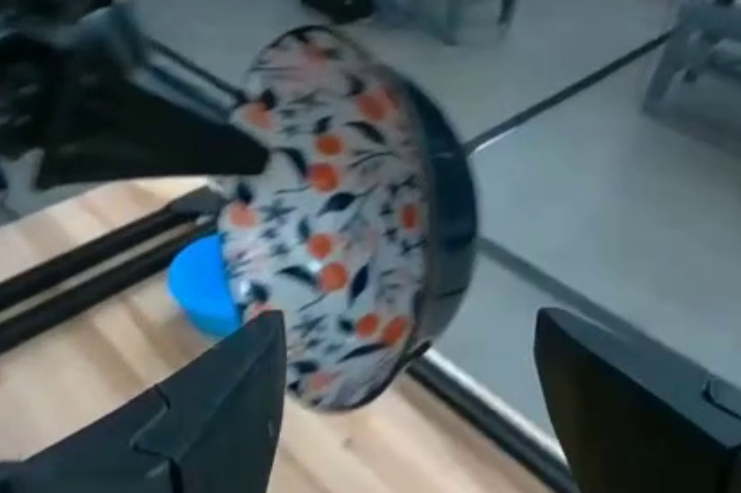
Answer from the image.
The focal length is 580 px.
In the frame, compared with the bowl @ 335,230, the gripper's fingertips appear lower.
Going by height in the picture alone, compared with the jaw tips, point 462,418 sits lower.
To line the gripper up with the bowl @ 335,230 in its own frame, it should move 2.4 cm left and 2.3 cm down.
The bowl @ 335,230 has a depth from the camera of 23.7 cm.
